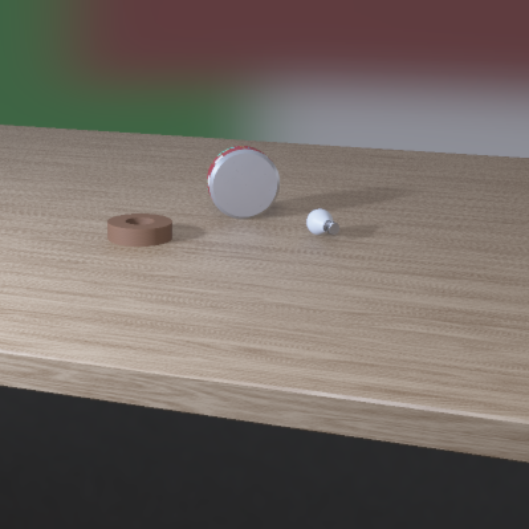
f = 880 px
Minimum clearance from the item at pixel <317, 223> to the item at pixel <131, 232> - 6.0 in
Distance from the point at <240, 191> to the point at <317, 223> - 4.5 in
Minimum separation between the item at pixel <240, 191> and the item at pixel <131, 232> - 3.2 in
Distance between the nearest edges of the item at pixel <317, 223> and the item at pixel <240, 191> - 2.7 in
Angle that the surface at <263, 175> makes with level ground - 90°
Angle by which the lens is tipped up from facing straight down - 73°
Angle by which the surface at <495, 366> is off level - 0°
